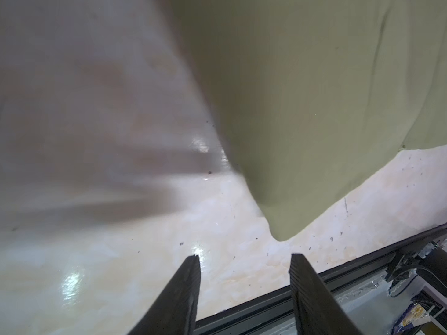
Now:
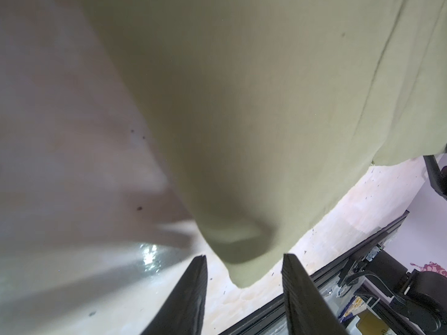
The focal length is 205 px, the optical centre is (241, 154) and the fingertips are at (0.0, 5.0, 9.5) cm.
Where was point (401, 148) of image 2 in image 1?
[435, 132]
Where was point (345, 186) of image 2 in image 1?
[371, 166]
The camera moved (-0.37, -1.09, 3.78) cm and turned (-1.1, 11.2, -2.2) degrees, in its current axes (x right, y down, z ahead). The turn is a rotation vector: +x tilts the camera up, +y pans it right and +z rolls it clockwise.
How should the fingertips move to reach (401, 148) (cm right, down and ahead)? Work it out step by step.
Match in image 1: (435, 132)
Lens distortion: small
Without the rotation = (435, 132) rotated by (1.1, -11.2, 2.2) degrees = (371, 137)
Parallax in x = 371 - 401 = -30 px
Pixels from centre = 371 - 241 = 130 px
Depth = (focal length × move right - pixels from centre × move ahead) / parallax = (205 × (-0.37) - 130 × 3.78) / (-30) = (-75.85 - 491.4) / (-30) = -567.25 / (-30) = 18.9 cm
Right of the camera = (x - centre x) × depth / focal length = (401 - 241) × 18.9 / 205 = 14.8 cm
Down from the camera = (y - centre y) × depth / focal length = (148 - 154) × 18.9 / 205 = -0.6 cm
Offset = (right, down, depth) - fingertips = (14.8, -0.6, 18.9) - (0.0, 5.0, 9.5) = (14.8, -5.6, 9.4) cm
Between the fingers? no
